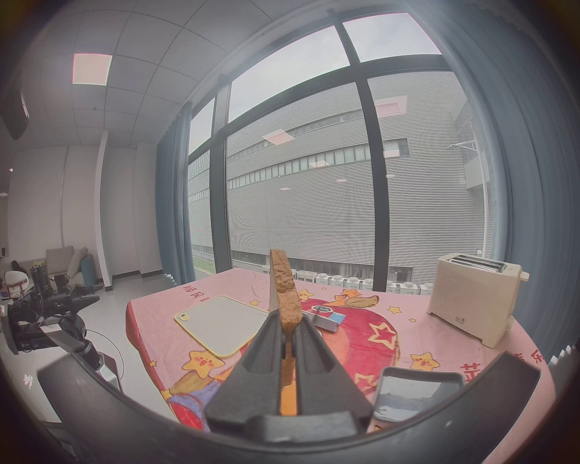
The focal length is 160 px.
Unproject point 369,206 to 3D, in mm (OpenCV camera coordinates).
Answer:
(474, -153, 865)

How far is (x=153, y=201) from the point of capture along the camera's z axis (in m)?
2.596

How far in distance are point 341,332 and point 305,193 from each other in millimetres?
917

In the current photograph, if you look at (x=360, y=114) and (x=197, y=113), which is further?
(x=197, y=113)

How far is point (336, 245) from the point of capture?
100.7 cm

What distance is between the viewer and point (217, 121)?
4.762ft

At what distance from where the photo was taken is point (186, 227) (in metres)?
1.821

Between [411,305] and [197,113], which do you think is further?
[197,113]

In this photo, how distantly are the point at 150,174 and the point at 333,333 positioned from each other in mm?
3948

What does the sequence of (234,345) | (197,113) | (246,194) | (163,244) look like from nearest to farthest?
(234,345)
(246,194)
(197,113)
(163,244)

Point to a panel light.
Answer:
(91, 69)

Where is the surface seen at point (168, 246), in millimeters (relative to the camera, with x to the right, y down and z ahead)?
(-1925, 223, 2106)

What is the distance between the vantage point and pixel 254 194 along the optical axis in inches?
54.04

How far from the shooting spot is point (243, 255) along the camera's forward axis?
1.562 metres

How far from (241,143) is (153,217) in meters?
2.693

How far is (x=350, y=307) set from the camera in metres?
0.433

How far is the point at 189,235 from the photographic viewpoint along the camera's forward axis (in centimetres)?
184.6

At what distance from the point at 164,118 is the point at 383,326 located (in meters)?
3.454
